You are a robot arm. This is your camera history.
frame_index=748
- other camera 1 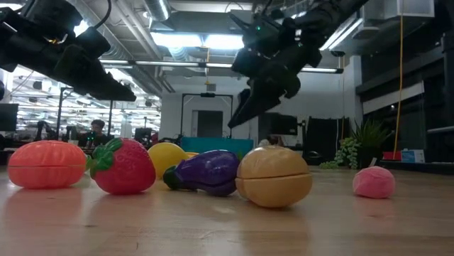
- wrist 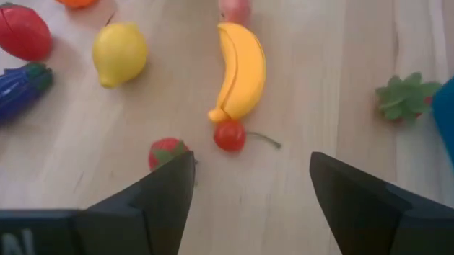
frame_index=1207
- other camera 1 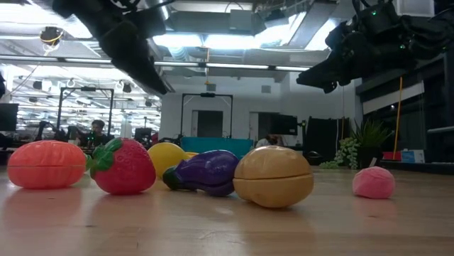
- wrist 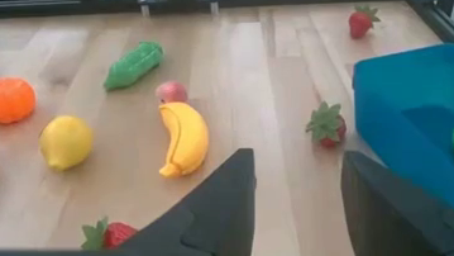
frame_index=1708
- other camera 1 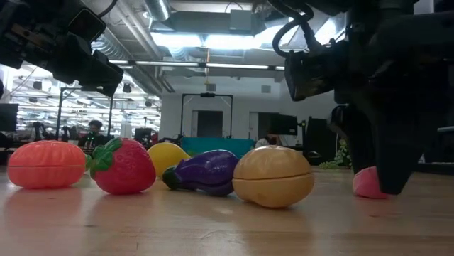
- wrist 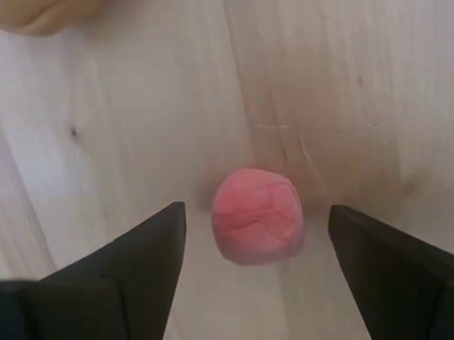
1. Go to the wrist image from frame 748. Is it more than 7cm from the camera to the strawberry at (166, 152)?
yes
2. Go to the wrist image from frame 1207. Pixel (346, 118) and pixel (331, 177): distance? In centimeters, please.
roughly 9cm
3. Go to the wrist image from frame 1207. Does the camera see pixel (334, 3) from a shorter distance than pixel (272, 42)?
no
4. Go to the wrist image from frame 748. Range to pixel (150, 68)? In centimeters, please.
roughly 22cm
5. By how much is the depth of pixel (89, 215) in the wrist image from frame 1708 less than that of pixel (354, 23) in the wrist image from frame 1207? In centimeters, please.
43cm
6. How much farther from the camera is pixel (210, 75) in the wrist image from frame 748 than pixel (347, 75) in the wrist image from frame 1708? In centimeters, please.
13cm
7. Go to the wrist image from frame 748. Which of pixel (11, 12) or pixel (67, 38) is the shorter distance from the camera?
pixel (11, 12)
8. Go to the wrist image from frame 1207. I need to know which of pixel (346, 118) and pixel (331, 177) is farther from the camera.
pixel (346, 118)
